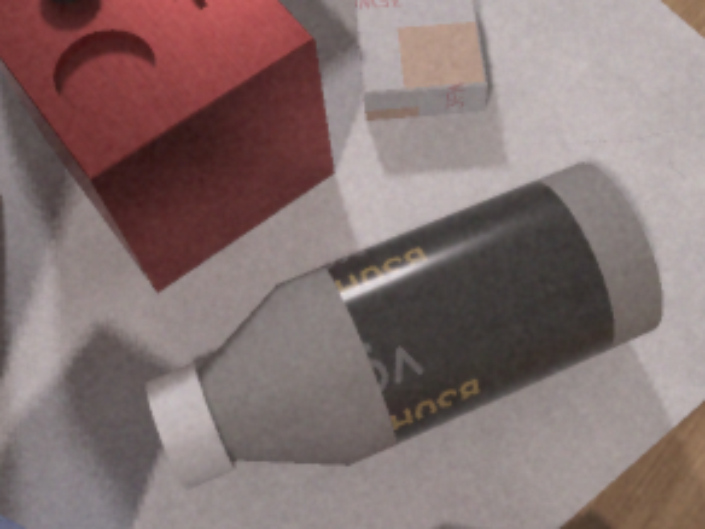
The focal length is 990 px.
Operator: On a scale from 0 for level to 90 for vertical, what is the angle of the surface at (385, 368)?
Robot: 31 degrees.
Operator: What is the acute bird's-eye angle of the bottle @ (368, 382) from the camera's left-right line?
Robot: 22 degrees.
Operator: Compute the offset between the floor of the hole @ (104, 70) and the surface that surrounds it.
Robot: 0.4 cm.
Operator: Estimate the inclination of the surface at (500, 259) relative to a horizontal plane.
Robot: 0 degrees.
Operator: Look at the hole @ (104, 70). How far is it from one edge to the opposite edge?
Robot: 2.6 cm.
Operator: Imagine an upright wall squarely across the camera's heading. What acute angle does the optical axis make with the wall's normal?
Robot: 66 degrees.
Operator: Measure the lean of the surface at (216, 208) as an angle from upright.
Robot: 0 degrees.
